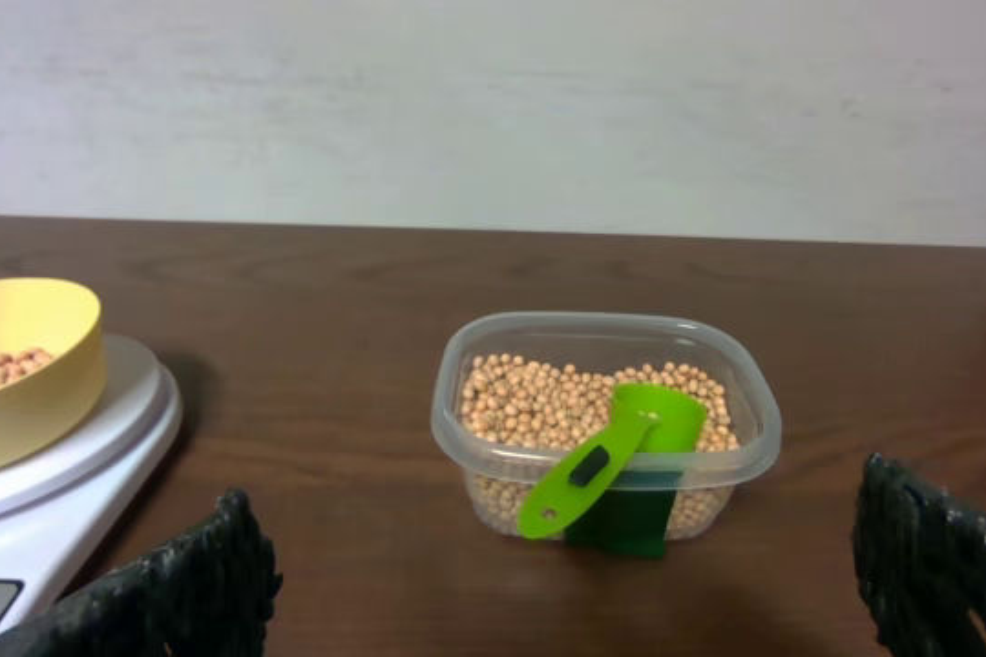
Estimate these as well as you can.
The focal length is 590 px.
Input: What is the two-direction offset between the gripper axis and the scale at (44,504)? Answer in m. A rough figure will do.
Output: 0.23 meters to the left / 0.12 meters down
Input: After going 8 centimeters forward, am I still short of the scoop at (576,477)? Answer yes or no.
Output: yes
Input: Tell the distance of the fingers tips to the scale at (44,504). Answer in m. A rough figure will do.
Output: 0.29 meters
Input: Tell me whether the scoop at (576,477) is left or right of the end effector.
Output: right
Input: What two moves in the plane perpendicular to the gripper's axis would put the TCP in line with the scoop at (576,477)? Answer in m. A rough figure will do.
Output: 0.01 meters to the right / 0.07 meters down
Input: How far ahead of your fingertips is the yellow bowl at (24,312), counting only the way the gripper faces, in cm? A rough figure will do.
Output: 22 centimeters
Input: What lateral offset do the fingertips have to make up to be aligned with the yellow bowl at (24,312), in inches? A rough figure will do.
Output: 11 inches to the left
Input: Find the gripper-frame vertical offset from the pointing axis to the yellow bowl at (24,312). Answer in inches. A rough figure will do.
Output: 2 inches down
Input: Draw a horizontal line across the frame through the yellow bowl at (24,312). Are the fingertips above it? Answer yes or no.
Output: no
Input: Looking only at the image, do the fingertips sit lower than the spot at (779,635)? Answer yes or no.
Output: no
